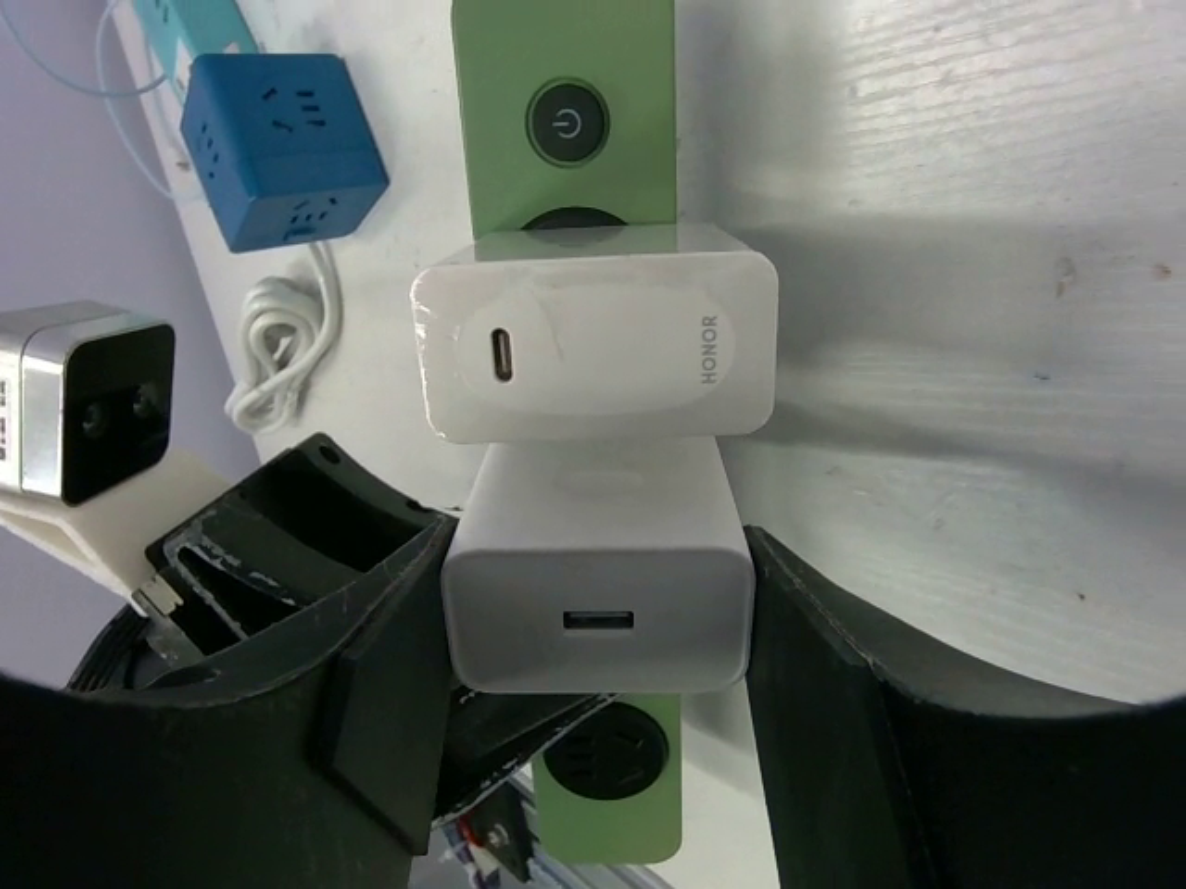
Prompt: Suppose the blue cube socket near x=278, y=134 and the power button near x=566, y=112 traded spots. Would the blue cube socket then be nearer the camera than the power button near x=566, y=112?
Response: yes

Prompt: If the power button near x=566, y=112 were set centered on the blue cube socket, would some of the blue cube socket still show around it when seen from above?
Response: yes

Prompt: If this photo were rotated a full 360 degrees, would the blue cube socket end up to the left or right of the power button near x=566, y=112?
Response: left

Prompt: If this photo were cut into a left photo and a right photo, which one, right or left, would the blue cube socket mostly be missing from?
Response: right

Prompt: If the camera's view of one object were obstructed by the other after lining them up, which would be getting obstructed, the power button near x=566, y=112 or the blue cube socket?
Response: the blue cube socket

